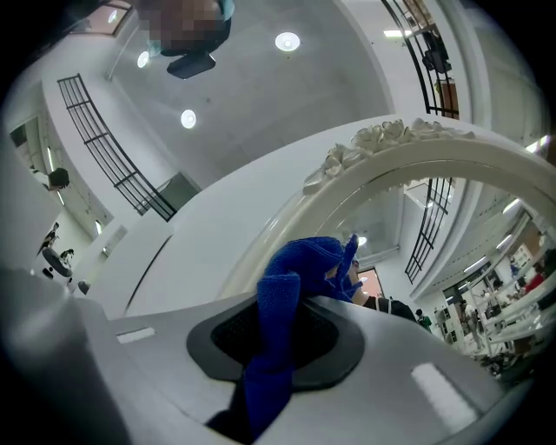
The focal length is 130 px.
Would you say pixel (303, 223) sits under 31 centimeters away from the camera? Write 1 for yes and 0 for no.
1

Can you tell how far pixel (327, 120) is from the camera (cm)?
268.5 centimeters

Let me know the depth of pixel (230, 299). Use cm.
8.5 centimeters

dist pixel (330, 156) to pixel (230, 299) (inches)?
8.2 inches

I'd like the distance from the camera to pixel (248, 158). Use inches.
141.5 inches

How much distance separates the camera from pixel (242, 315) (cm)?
7.0 centimeters

